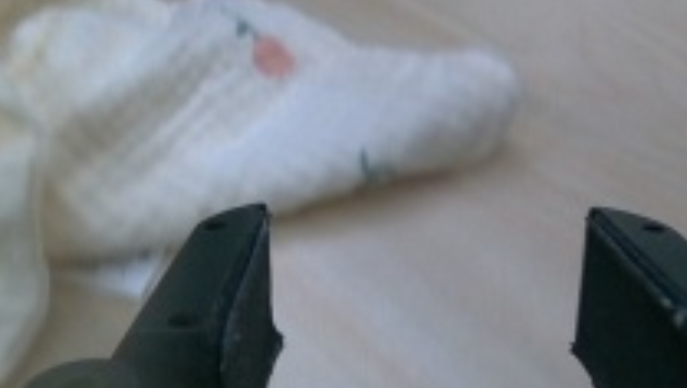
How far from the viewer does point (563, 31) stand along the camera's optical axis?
213 millimetres

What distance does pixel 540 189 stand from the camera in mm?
182

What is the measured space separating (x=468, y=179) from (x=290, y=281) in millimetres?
53

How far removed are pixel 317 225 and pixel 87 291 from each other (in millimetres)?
62

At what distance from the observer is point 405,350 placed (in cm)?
16.2

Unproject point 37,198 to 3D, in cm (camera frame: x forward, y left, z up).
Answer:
(17.0, 7.2, -0.1)

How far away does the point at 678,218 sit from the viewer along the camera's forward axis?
0.17m

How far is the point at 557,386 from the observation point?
151 mm

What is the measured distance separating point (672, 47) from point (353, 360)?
12.8 centimetres

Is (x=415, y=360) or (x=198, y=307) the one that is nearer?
(x=198, y=307)

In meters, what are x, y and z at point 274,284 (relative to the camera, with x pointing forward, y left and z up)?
(0.178, 0.017, -0.023)

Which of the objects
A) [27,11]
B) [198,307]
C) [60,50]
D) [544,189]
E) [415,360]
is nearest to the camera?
[198,307]

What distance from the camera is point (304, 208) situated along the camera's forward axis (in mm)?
191

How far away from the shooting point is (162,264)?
187mm

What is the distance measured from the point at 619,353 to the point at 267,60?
14.6cm

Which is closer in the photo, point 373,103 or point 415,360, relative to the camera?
point 415,360

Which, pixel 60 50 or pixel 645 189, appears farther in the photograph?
pixel 60 50

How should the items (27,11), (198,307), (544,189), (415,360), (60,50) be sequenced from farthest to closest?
(27,11), (60,50), (544,189), (415,360), (198,307)

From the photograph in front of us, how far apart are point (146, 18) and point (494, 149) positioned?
0.12 m

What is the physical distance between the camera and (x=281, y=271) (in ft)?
0.59

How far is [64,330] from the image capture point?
181 mm

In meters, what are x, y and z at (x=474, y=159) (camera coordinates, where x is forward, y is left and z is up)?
(0.191, -0.035, 0.009)

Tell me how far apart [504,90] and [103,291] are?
0.12 m
